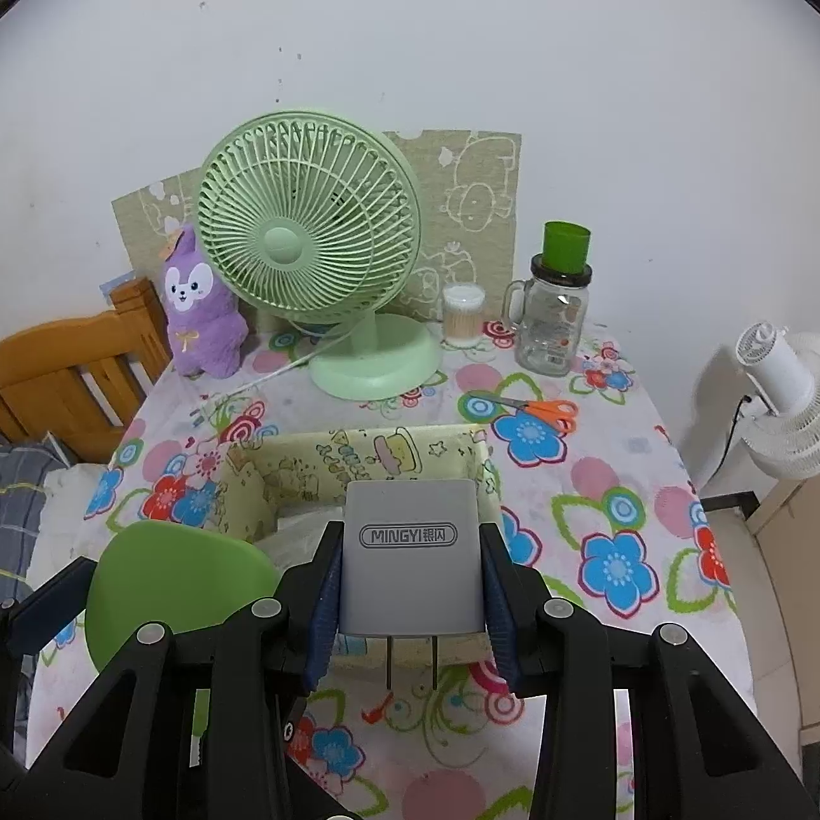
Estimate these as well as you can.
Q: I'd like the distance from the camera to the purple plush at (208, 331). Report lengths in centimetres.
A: The purple plush at (208, 331) sits about 46.1cm away.
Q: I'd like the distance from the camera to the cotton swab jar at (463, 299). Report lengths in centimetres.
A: The cotton swab jar at (463, 299) sits about 46.9cm away.
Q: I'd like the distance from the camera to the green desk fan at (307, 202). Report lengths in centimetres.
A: The green desk fan at (307, 202) sits about 25.0cm away.
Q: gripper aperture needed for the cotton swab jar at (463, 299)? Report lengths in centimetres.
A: 5.1cm
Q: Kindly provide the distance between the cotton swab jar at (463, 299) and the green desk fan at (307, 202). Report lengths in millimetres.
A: ~262mm
